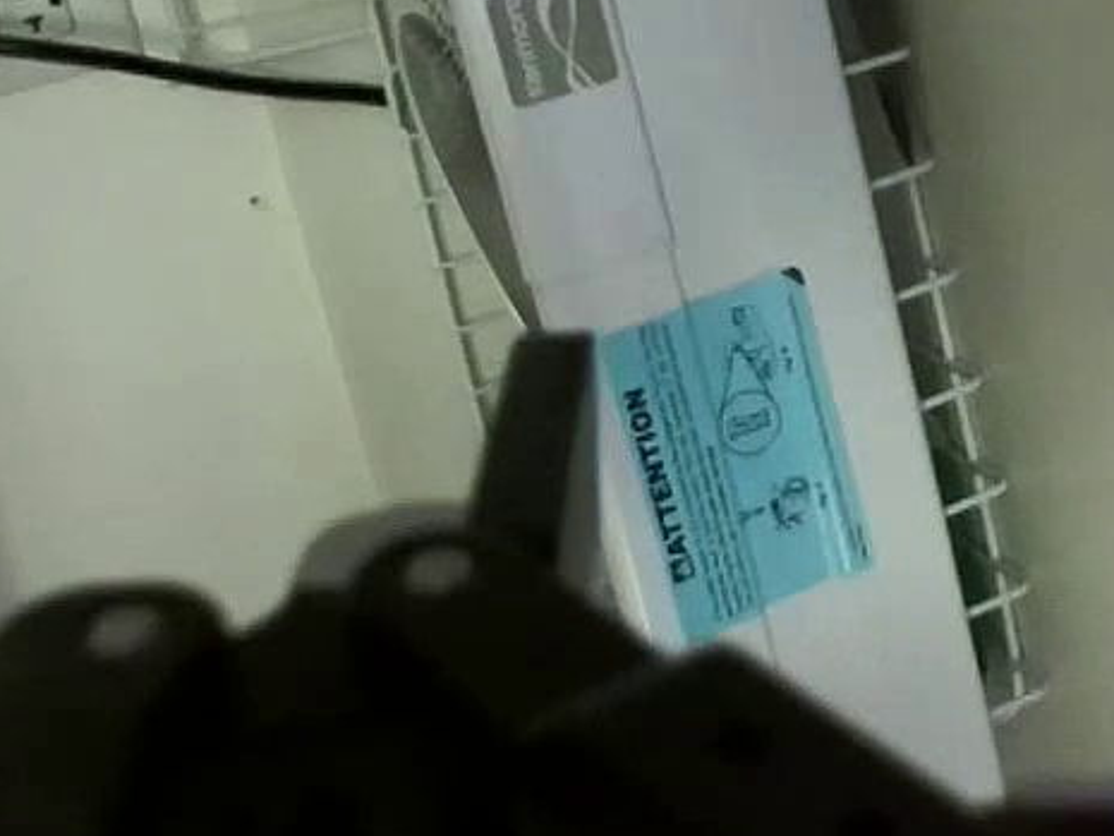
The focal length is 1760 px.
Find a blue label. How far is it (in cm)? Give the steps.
Location: (712, 374)
Edge pixels: (695, 299), (776, 602)
Apparent size = √((776 − 695)² + (602 − 299)²) = 314 px
Actual size ≈ 9.4 cm
Distance = focal length × actual size ÷ apparent size = 1760 × 9.4 ÷ 314 = 52.7 cm
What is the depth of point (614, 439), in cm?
48.6
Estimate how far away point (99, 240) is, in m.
0.869
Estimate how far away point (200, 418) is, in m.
0.897
